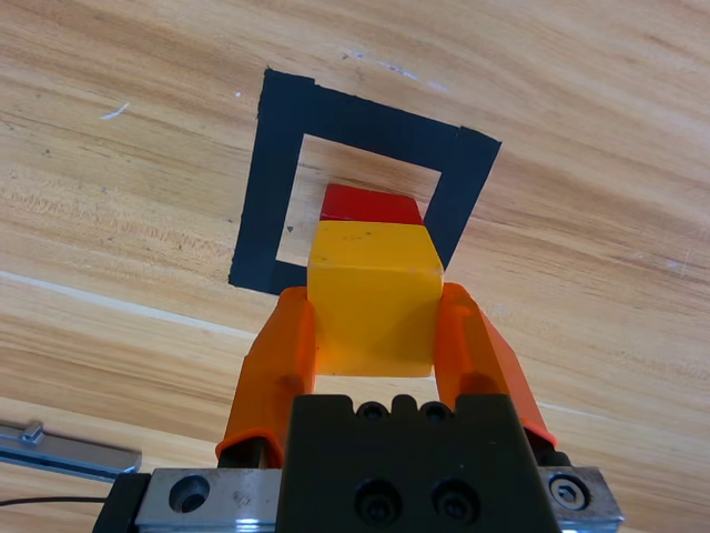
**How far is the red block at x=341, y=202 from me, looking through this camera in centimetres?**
17.8

